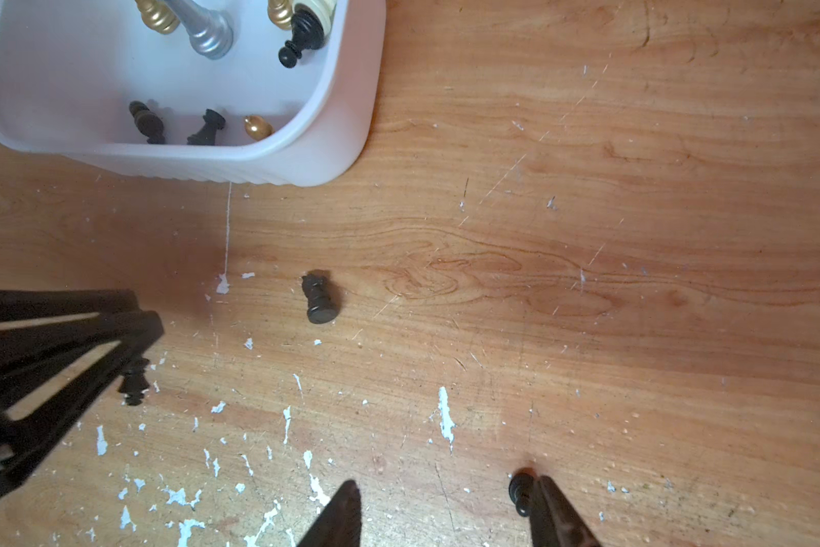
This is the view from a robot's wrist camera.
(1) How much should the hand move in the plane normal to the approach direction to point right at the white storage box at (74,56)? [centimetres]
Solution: left by 27.4 cm; up by 12.4 cm
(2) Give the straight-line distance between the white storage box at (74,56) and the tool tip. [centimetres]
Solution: 37.9 cm
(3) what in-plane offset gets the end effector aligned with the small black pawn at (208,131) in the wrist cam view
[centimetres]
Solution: left by 16.9 cm; up by 7.8 cm
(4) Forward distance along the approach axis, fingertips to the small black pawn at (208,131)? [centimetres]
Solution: 20.0 cm
